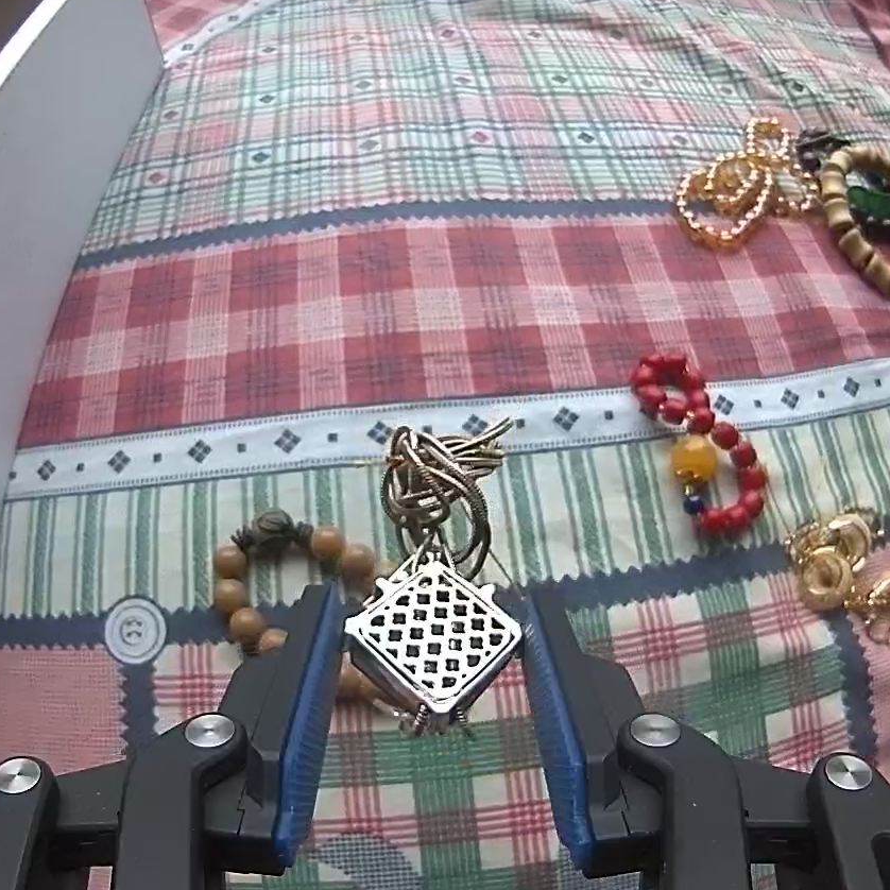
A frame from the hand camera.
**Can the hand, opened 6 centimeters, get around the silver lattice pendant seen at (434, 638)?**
Yes.

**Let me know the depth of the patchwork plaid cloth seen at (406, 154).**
Approx. 28.5 centimeters.

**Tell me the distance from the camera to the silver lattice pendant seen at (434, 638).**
Approx. 11.2 centimeters.

